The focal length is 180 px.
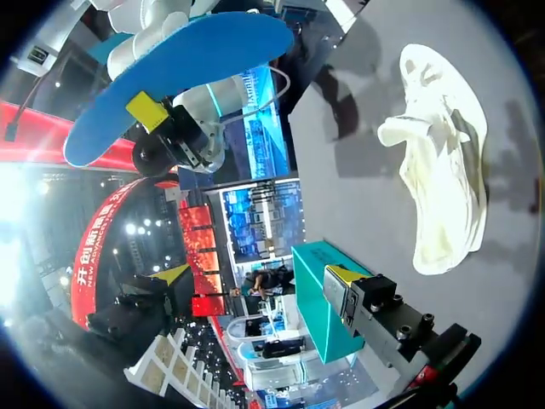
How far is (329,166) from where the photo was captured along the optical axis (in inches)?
22.60

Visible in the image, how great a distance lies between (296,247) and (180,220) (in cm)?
628.6

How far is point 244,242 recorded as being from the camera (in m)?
6.33

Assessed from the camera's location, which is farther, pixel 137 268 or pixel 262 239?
pixel 262 239

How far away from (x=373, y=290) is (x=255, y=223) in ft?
20.91

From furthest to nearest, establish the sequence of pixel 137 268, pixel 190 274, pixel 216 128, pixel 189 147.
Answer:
pixel 137 268 → pixel 216 128 → pixel 189 147 → pixel 190 274

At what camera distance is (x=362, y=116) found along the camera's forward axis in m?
0.34

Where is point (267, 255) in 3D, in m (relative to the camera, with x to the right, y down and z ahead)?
(0.085, 1.874, 6.326)

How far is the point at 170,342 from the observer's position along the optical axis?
179.62 inches

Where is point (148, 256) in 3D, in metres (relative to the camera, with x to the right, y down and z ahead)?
(-3.788, 1.715, 4.787)

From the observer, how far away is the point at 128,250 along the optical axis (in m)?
3.94

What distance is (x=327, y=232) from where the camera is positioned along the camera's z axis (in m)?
0.67

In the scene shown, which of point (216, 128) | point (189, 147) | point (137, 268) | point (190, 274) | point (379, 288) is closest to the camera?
point (379, 288)

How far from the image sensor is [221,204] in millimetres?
6352

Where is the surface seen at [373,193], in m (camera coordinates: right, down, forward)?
(0.248, -0.021, 0.362)

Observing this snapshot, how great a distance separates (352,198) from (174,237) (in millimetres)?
6600

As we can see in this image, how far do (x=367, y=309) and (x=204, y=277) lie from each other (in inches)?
277.63

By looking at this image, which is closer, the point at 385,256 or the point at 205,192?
the point at 385,256

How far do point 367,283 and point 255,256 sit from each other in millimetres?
6558

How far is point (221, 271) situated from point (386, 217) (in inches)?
262.86

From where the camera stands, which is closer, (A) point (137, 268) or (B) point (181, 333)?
(A) point (137, 268)

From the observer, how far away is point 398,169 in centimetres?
26.7

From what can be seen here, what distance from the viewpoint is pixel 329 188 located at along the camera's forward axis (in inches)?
23.78
